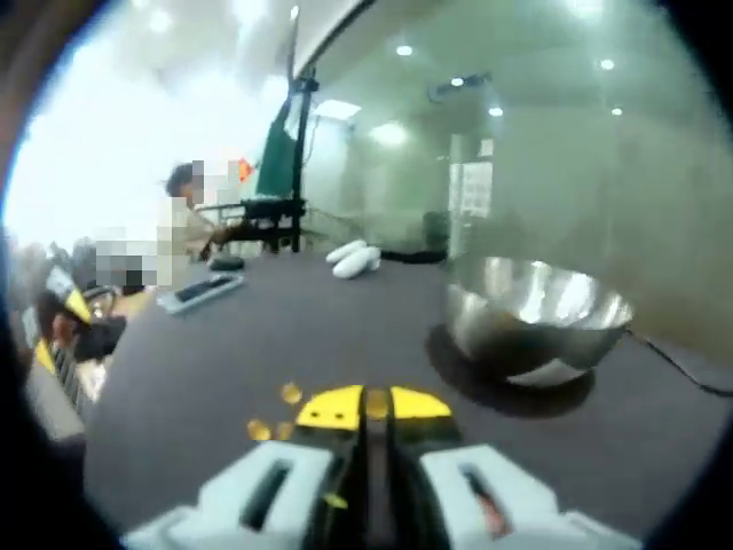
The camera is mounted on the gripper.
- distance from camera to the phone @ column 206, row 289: 34.6 cm.
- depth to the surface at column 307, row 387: 17.9 cm.
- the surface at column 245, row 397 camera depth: 15.6 cm.
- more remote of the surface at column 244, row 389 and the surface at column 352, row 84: The surface at column 352, row 84.
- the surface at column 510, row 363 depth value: 13.9 cm.
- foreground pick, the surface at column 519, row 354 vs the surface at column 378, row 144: The surface at column 519, row 354.
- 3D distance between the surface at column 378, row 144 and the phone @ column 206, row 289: 81.4 cm.
